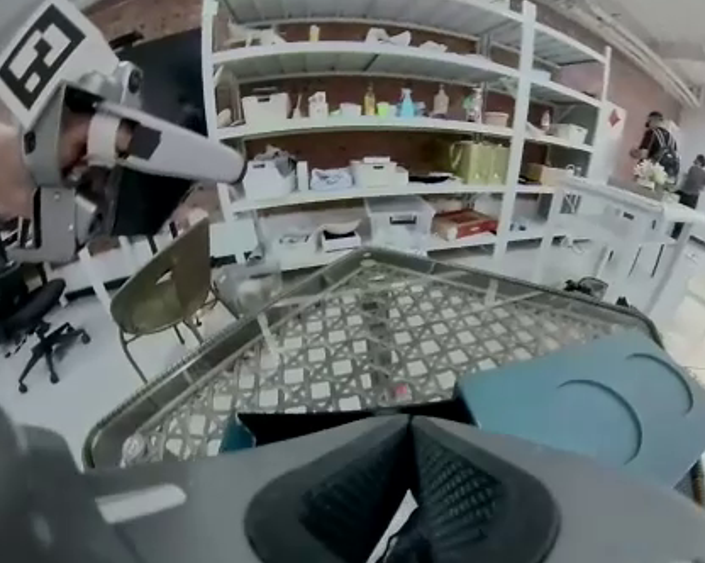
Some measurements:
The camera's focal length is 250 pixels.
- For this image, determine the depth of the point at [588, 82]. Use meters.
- 1.60 metres
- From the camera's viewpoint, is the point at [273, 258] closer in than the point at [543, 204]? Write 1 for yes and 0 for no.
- 1
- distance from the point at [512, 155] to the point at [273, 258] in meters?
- 1.82 metres
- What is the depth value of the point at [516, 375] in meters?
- 0.18 metres
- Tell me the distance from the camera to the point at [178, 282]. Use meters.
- 0.86 metres
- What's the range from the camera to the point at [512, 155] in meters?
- 1.51 metres
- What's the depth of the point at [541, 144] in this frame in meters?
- 2.00 metres
